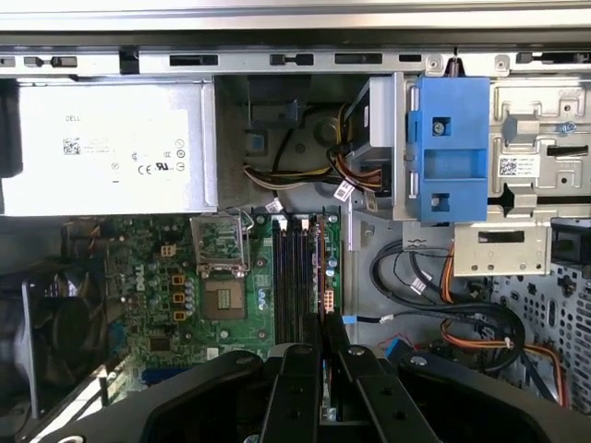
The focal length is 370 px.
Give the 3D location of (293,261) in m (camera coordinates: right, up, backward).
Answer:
(-0.003, -0.035, -0.361)

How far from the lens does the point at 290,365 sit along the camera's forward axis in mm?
106

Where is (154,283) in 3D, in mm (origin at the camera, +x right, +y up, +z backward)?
(-140, -57, -358)

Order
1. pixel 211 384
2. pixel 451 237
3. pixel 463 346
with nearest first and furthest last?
pixel 211 384 → pixel 451 237 → pixel 463 346

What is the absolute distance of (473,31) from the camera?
0.198 metres

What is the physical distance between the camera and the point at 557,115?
21.6 cm

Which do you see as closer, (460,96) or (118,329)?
(460,96)

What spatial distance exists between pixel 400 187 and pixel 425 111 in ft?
0.147

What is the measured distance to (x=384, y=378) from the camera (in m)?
0.098

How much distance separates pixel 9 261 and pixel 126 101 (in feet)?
0.457

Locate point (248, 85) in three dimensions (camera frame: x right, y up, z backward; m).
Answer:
(-0.028, 0.082, -0.212)

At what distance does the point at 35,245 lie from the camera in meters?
0.271

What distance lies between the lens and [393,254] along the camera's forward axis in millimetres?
380

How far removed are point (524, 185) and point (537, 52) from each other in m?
0.076

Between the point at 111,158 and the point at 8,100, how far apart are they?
2.64 inches

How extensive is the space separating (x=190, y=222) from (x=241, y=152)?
88mm

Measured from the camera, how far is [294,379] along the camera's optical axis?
0.096 m

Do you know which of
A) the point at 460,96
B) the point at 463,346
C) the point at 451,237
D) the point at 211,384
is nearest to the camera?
the point at 211,384

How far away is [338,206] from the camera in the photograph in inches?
14.62

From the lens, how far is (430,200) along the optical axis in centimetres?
20.9

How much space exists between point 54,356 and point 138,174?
14.7 centimetres

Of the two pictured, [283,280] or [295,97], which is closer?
[295,97]

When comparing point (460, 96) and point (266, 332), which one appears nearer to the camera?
point (460, 96)
